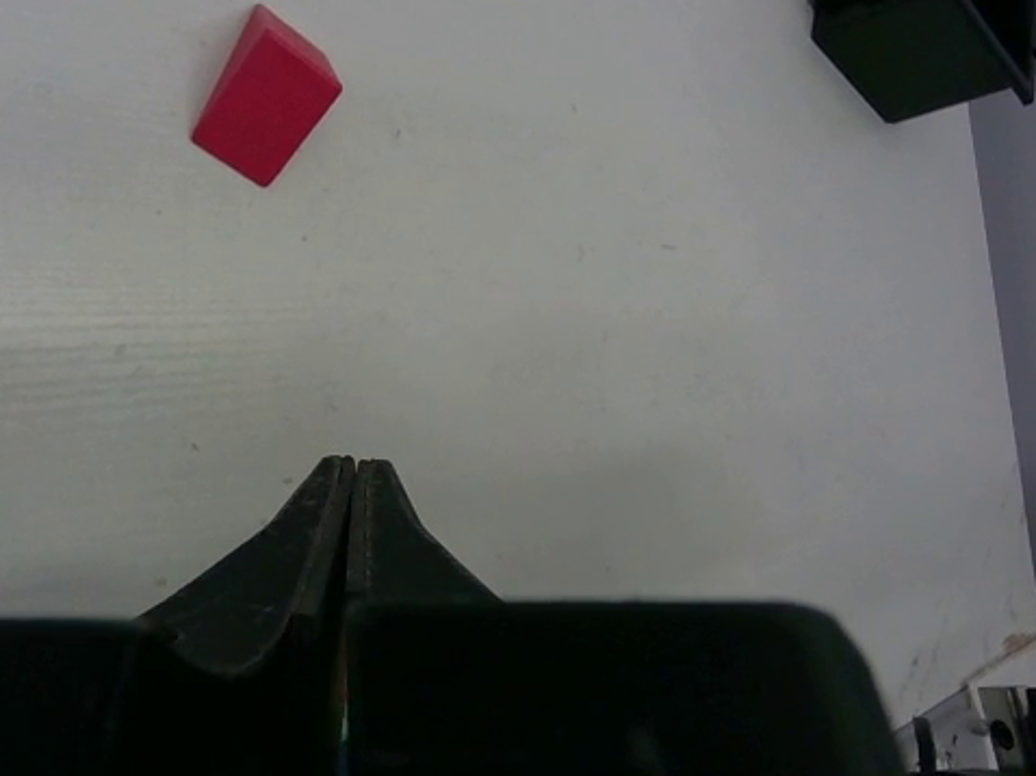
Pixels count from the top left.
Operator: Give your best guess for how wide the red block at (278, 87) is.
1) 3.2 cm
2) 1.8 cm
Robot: 1
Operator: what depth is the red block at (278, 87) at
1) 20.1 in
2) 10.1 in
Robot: 2
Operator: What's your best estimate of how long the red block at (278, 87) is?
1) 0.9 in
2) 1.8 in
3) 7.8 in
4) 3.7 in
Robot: 2
